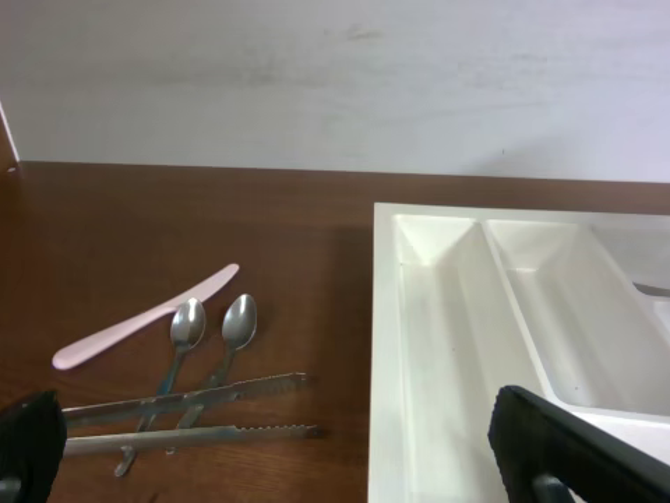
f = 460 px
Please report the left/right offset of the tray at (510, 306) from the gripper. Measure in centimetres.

right 15.5

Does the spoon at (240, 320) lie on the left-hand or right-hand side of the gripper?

left

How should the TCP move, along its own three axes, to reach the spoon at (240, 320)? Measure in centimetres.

left 3.1, then down 12.9, then forward 22.1

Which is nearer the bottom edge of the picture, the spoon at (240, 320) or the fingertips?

The fingertips

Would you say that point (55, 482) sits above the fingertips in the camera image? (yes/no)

No

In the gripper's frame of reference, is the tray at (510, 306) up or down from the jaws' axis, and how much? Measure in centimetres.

down 9.4

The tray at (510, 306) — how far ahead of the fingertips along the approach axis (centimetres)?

18.7

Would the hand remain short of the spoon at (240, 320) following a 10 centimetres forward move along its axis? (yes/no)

Yes

